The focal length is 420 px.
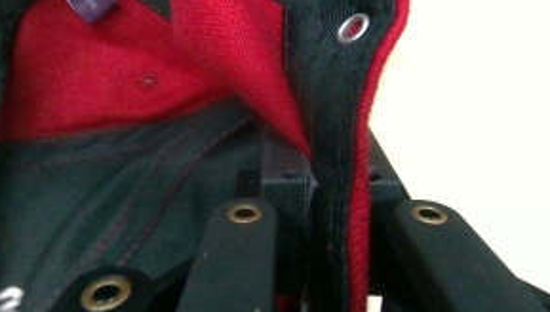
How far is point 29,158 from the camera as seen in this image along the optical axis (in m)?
0.18

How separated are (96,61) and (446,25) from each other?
226mm

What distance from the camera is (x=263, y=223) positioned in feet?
0.24

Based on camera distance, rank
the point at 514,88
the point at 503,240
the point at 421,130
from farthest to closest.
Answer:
the point at 514,88 → the point at 421,130 → the point at 503,240

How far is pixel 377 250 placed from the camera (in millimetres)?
80

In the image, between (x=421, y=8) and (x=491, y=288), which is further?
(x=421, y=8)

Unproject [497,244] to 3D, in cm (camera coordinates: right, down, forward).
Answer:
(11.1, 4.4, 21.0)

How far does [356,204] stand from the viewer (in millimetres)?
78

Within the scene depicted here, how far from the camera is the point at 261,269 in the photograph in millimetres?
61

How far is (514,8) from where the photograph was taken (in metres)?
0.30

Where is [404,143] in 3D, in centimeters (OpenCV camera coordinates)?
(7.2, -0.7, 23.0)

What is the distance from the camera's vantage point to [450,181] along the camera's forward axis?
22.3 centimetres

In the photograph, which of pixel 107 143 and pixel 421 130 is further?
pixel 421 130

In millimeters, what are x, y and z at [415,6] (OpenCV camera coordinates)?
(99, -106, 286)

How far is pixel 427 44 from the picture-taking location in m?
0.27

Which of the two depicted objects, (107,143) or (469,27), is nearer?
(107,143)

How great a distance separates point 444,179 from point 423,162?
0.01 meters

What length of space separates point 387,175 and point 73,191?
0.15 metres

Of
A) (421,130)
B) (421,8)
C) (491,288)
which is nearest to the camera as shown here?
(491,288)

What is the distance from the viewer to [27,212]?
17.4cm

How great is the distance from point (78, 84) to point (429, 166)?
183mm

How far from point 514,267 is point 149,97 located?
0.19 metres
